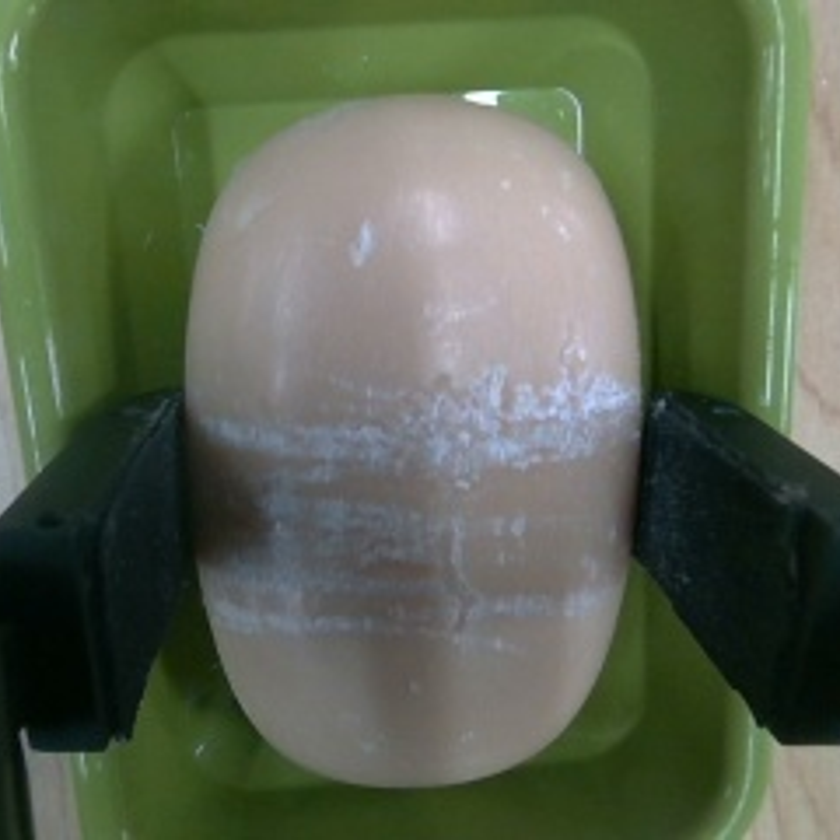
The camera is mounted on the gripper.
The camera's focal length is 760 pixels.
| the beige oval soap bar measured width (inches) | 1.8 |
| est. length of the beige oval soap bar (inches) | 2.8 |
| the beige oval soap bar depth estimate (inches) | 2.8 |
